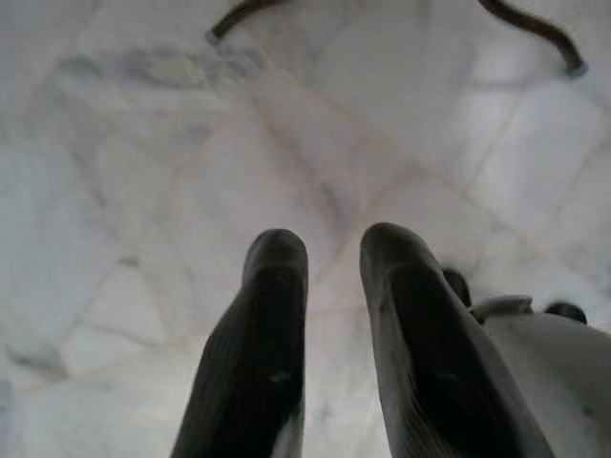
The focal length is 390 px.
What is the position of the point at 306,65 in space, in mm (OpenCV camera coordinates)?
(-2, -276, 654)

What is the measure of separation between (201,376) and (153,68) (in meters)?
0.727

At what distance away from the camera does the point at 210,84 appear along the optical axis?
66.4cm

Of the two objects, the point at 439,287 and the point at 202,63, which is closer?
the point at 439,287

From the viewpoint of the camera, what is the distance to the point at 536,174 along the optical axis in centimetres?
62.5

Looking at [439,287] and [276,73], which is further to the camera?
[276,73]

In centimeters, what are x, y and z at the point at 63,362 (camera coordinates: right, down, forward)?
(-41.9, 22.9, 66.2)

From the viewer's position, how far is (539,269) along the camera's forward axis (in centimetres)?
61.8

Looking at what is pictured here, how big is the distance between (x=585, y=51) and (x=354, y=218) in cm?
46.1

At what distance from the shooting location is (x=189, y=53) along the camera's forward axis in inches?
26.38

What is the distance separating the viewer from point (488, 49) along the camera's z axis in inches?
25.04

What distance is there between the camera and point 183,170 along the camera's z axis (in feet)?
2.167

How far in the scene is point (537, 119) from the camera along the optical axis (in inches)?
24.71

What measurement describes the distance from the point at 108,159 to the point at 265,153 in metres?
0.279

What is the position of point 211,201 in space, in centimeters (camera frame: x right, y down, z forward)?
(-16.3, -4.5, 65.5)

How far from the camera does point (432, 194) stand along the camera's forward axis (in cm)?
63.3

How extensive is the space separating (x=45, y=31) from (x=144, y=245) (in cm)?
49.9

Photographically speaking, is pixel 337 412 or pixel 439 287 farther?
pixel 337 412

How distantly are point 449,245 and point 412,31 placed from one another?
0.363m

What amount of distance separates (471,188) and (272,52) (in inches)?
15.82

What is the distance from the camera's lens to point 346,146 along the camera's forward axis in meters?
0.645
